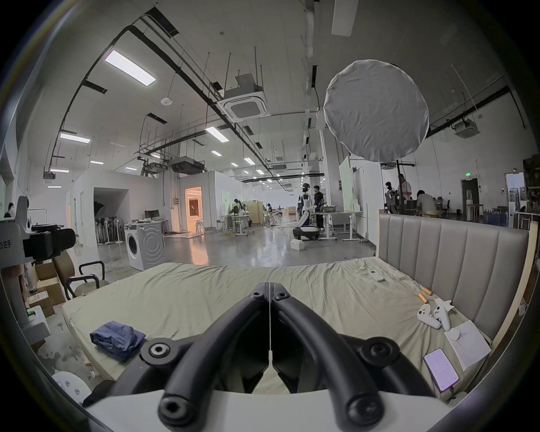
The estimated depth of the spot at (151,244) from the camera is 2.3 metres.
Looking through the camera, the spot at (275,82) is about 4.2 metres away.
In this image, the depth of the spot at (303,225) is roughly 4.3 metres.
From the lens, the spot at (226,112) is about 3.1 metres away.
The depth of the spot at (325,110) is 1.1 metres.
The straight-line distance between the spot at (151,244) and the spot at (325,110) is 3.2 metres.
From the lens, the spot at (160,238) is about 2.5 metres away.
